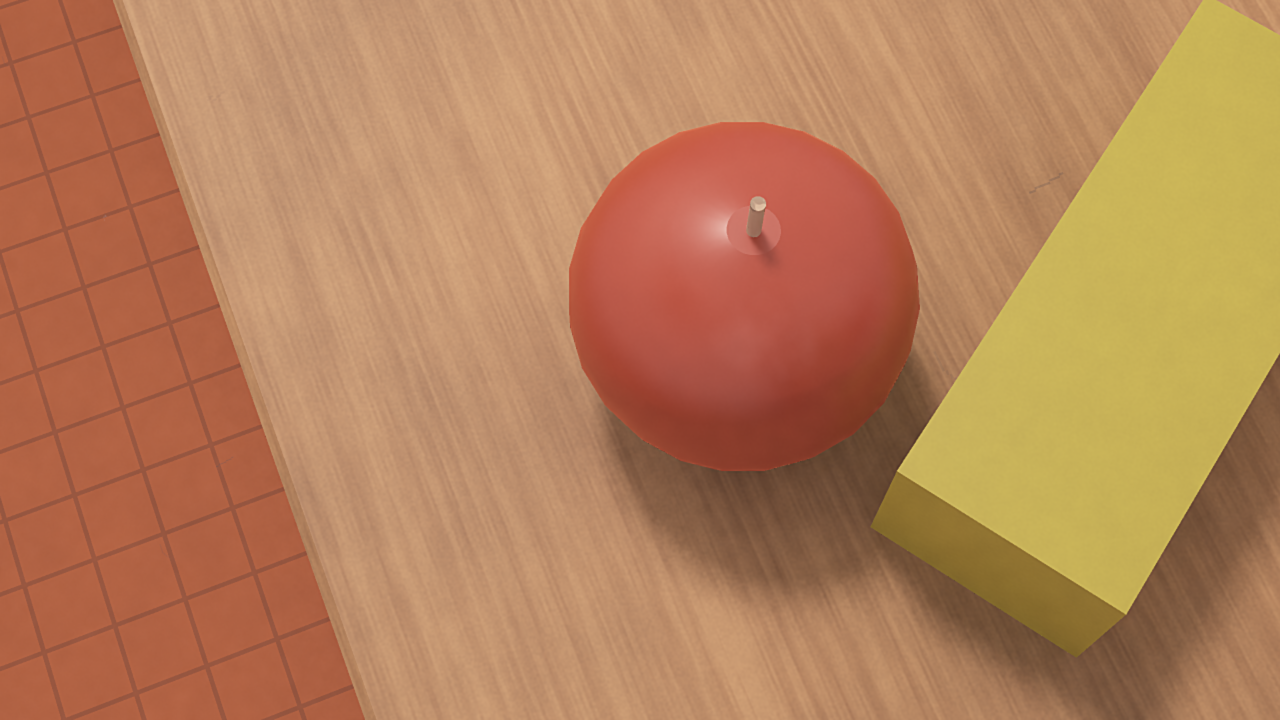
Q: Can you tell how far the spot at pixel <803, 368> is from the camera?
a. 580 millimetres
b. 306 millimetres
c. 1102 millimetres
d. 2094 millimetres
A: b.
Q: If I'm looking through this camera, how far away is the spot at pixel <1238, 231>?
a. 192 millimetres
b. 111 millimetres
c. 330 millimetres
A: c.
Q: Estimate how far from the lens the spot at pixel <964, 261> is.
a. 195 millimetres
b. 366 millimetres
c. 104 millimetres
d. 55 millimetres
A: b.
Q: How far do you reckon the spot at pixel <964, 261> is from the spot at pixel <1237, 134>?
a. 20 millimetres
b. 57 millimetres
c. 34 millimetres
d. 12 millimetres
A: b.
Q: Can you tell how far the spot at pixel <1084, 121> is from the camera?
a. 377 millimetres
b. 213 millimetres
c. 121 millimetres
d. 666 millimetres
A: a.
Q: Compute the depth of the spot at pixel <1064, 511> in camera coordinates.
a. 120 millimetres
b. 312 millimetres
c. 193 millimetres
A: b.
